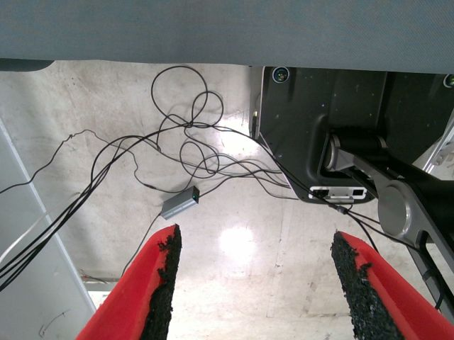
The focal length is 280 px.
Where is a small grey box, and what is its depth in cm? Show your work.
Pixel: (186, 198)
Edge pixels: (161, 212), (198, 192)
Size in pixels = √((198 - 161)² + (212 - 192)²) = 42 px
True size ≈ 21.7 cm
Distance from the camera = focal length · true size / size in pixels = 280 · 21.7 / 42 = 144.7 cm
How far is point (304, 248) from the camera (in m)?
1.708
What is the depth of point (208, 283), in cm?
192.5
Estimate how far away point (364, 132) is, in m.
0.881
